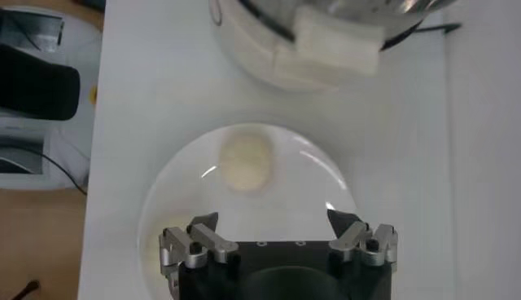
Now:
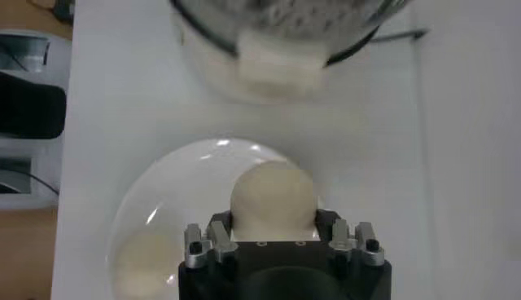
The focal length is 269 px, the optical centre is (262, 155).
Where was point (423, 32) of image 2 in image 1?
[456, 26]
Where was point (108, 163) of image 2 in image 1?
[137, 144]
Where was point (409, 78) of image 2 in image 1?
[438, 72]
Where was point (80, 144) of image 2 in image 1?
[109, 123]
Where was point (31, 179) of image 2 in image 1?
[43, 160]
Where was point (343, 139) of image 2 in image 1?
[370, 131]
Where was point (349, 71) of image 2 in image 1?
[379, 62]
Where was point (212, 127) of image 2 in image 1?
[242, 112]
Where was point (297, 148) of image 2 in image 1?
[325, 138]
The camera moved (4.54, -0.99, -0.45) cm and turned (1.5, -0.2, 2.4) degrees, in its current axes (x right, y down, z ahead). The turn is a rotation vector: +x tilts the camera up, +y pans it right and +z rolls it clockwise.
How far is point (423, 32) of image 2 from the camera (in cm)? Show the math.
In image 1: (456, 26)
Lens distortion: small
Corrected for the turn = (456, 26) rotated by (-1.5, 0.2, -2.4) degrees = (450, 26)
Disparity in x = 450 - 423 = 27 px
Pixels from centre = 450 - 262 = 188 px
Depth = (focal length * move right - pixels from centre * move ahead) / disparity = (269 * 4.54 - 188 * (-0.45)) / 27 = (1221.26 - (-84.6)) / 27 = 1305.86 / 27 = 48.4 cm
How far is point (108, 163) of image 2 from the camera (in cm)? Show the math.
In image 1: (137, 144)
Lens distortion: small
Corrected for the turn = (137, 144) rotated by (-1.5, 0.2, -2.4) degrees = (138, 156)
Disparity in x = 138 - 108 = 30 px
Pixels from centre = 138 - 262 = -124 px
Depth = (focal length * move right - pixels from centre * move ahead) / disparity = (269 * 4.54 - (-124) * (-0.45)) / 30 = (1221.26 - 55.8) / 30 = 1165.46 / 30 = 38.8 cm
